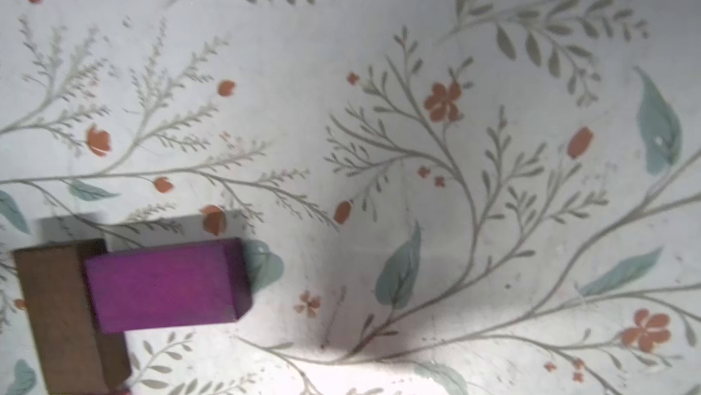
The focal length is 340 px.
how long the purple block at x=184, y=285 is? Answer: 6.1 cm
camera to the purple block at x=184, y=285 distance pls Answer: 12.7 cm
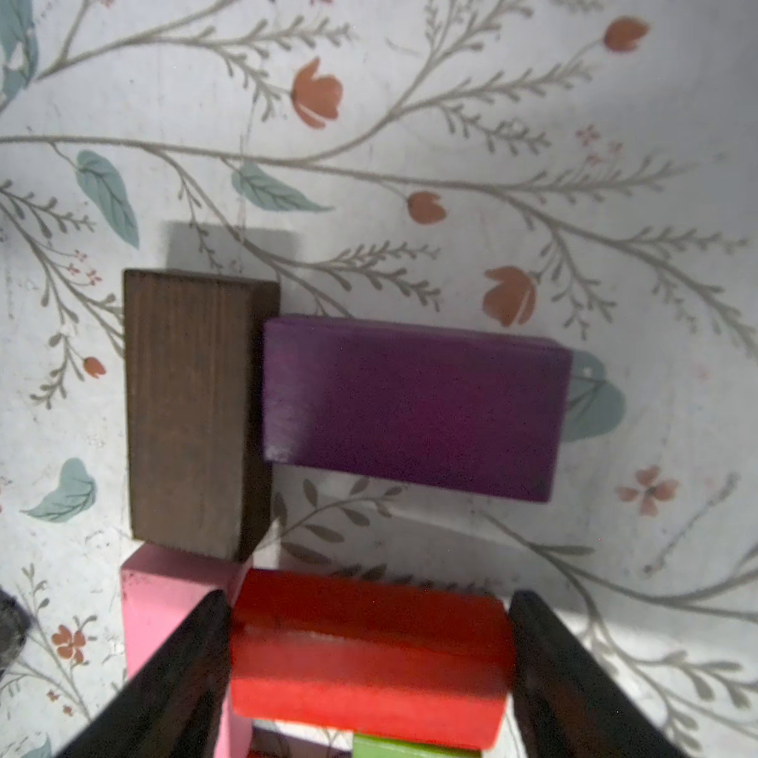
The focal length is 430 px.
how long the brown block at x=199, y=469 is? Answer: 5.9 cm
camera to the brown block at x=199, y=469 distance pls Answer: 9.4 cm
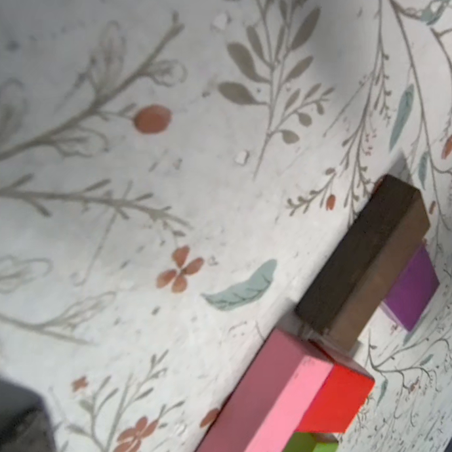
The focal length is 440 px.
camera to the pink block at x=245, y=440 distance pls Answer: 14.3 cm
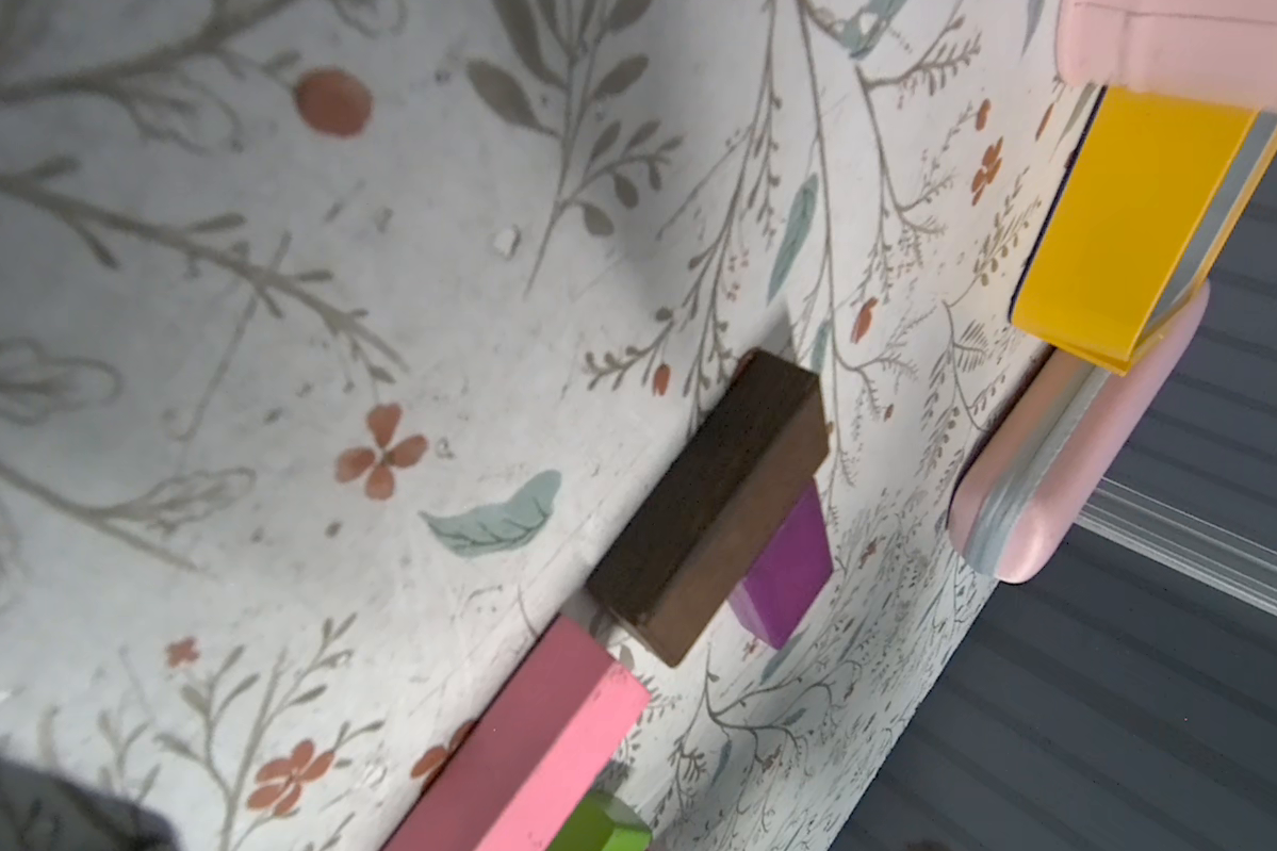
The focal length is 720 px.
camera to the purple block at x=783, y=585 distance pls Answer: 18.5 cm
